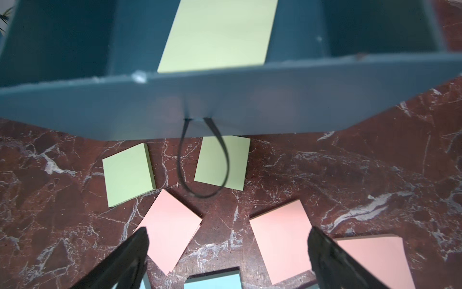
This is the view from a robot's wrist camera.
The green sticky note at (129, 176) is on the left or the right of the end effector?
Left
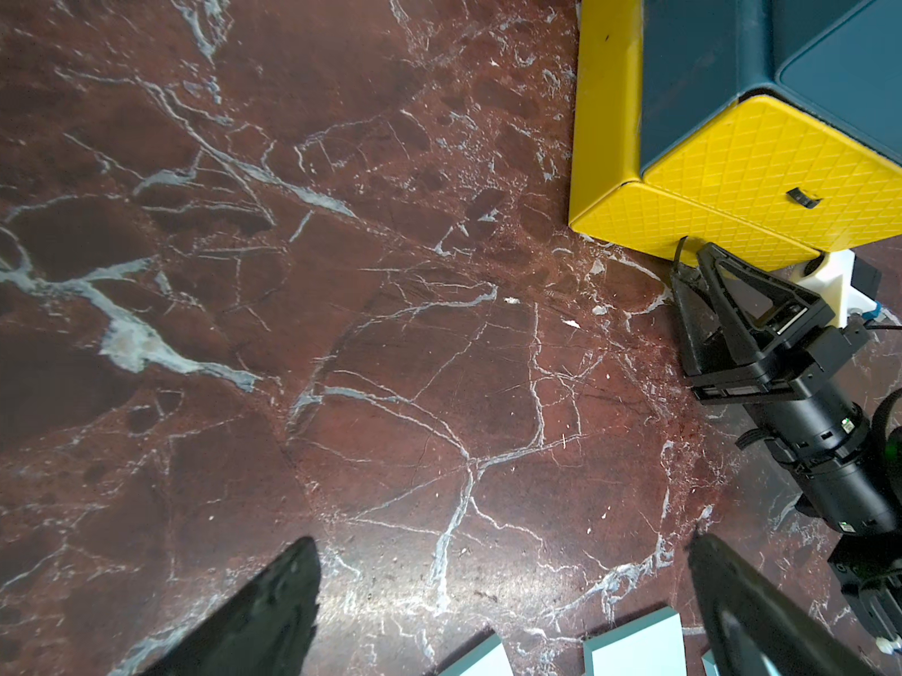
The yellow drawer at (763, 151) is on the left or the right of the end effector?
Right
